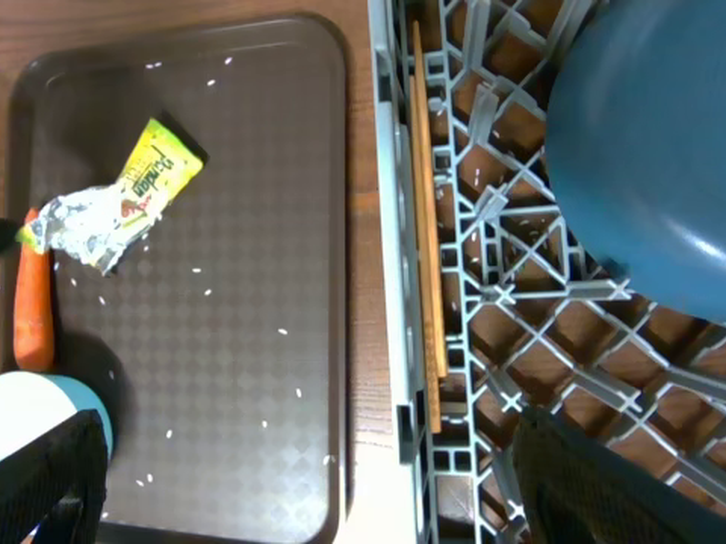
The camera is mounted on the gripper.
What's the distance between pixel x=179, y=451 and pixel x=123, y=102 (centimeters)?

Straight line: 29 cm.

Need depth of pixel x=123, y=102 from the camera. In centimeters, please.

Depth: 40 cm.

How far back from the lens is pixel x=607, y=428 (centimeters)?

Close to 33 cm.

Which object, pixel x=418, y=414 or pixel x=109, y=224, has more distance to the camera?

pixel x=109, y=224

